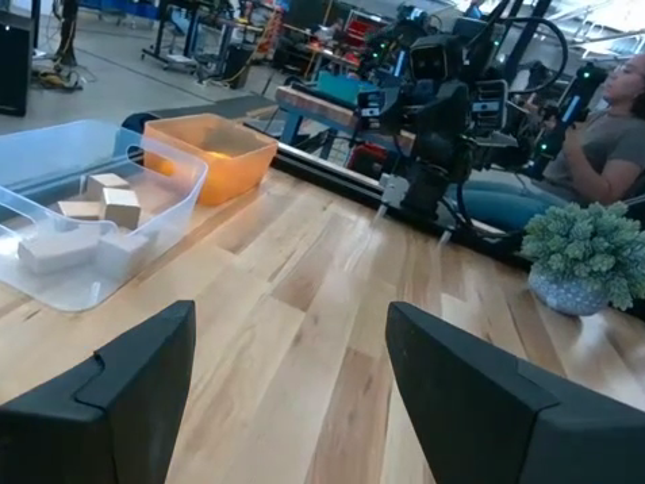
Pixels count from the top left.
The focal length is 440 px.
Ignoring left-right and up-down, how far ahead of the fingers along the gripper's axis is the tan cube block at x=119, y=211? About 10.5 in.
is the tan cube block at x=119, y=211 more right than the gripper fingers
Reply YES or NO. NO
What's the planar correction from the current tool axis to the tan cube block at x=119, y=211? Left: 5.2 in / down: 1.7 in.
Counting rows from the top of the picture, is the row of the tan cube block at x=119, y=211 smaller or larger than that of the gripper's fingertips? Smaller.
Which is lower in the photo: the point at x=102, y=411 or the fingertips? The point at x=102, y=411.
